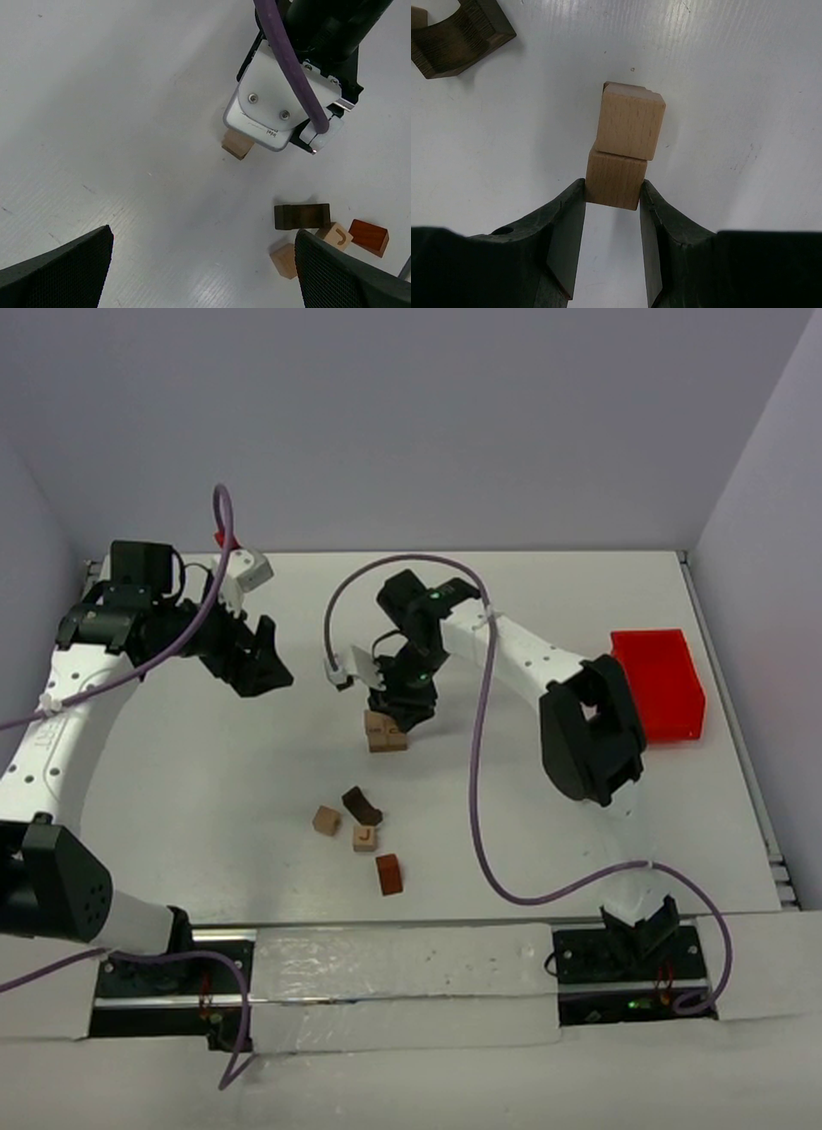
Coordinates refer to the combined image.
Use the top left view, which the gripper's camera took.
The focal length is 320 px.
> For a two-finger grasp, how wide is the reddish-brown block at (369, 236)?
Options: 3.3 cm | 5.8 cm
3.3 cm
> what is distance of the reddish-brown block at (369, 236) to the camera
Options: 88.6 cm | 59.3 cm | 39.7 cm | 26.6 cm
39.7 cm
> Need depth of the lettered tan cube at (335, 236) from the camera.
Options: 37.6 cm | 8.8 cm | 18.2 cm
37.6 cm
